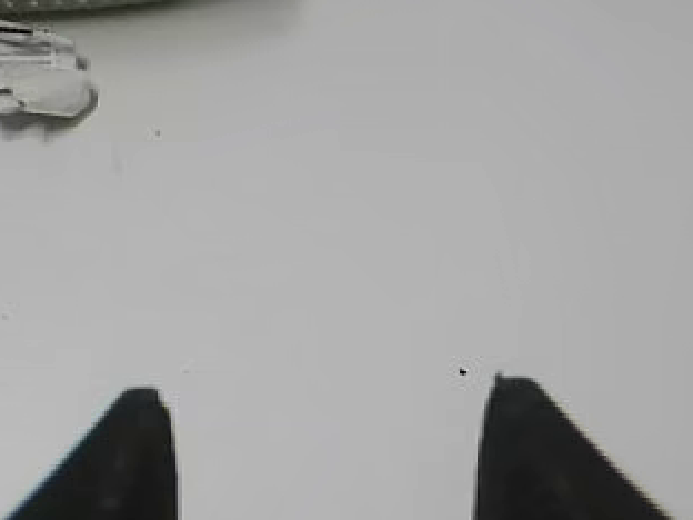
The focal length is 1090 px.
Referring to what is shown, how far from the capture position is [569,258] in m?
0.423

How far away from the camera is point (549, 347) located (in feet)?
1.305

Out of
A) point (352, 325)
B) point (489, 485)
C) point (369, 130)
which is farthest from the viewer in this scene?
point (369, 130)

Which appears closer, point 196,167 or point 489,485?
point 489,485

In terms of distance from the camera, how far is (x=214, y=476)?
359mm

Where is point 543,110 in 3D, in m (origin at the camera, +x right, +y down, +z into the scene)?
(0.085, -0.065, 0.472)

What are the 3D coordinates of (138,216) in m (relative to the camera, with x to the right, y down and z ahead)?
(-0.081, -0.017, 0.423)

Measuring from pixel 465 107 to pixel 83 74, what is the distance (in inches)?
6.42

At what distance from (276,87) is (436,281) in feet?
0.393

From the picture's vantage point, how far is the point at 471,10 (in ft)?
1.667

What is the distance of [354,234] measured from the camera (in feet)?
1.390

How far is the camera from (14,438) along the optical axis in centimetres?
36.3

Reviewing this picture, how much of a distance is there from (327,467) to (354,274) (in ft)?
0.265

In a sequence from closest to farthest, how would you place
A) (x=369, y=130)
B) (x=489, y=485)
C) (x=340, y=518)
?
(x=489, y=485)
(x=340, y=518)
(x=369, y=130)

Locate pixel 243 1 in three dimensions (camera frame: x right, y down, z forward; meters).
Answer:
(-0.048, -0.120, 0.503)

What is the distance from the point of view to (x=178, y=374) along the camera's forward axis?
0.381m

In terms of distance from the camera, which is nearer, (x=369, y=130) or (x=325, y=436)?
(x=325, y=436)

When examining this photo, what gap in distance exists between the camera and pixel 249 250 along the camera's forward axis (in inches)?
16.38

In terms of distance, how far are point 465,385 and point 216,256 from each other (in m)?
0.106

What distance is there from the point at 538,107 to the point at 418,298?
4.66 inches

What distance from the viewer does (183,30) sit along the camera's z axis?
0.489 metres

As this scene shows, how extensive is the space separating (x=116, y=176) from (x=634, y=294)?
0.207m

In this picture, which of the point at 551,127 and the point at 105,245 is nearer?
the point at 105,245
